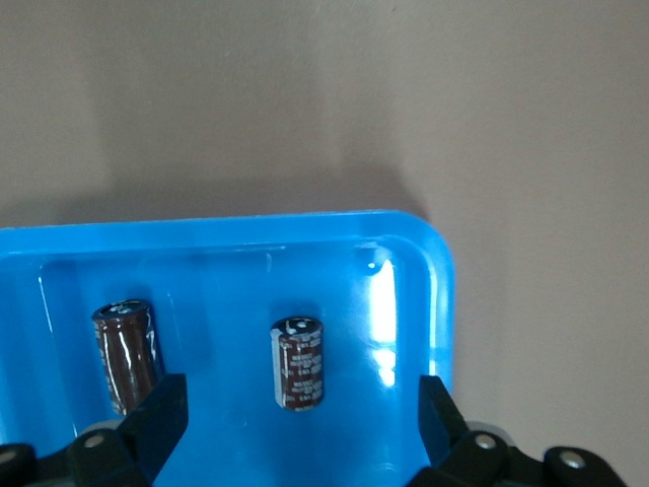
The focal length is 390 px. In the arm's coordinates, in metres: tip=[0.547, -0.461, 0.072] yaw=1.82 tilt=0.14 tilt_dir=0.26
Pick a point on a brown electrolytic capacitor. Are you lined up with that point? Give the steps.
Brown electrolytic capacitor: pixel (296, 335)
Spot straight below the gripper: (308, 342)
Gap right in the picture ≈ -0.006 m
Gap up in the picture ≈ 0.004 m
Picture right, in the arm's axes = (cos(yaw), sin(yaw)) = (cos(1.82), sin(1.82)) = (-0.247, 0.969)
Picture up, in the arm's axes = (-sin(yaw), cos(yaw)) = (-0.969, -0.247)
Move = gap right × picture right + gap up × picture up = -0.006 × (-0.247, 0.969) + 0.004 × (-0.969, -0.247) = (-0.002, -0.007) m
Goal = tip + move = (0.547, -0.461) + (-0.002, -0.007) = (0.545, -0.468) m
Distance to move = √((-0.002)² + (-0.007)²) = 0.007 m
Lined up (within 0.02 m)? 0.007 < 0.02, so yes
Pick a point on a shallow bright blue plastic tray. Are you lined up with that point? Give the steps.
Shallow bright blue plastic tray: pixel (370, 273)
Spot straight below the gripper: (308, 342)
Gap right in the picture ≈ 0.037 m
Gap up in the picture ≈ 0.030 m
Picture right, in the arm's axes = (cos(yaw), sin(yaw)) = (cos(1.82), sin(1.82)) = (-0.247, 0.969)
Picture up, in the arm's axes = (-sin(yaw), cos(yaw)) = (-0.969, -0.247)
Move = gap right × picture right + gap up × picture up = 0.037 × (-0.247, 0.969) + 0.030 × (-0.969, -0.247) = (-0.038, 0.028) m
Goal = tip + move = (0.547, -0.461) + (-0.038, 0.028) = (0.509, -0.433) m
Distance to move = √((-0.038)² + 0.028²) = 0.047 m
Lined up (within 0.02 m)? 0.047 ≥ 0.02, so no
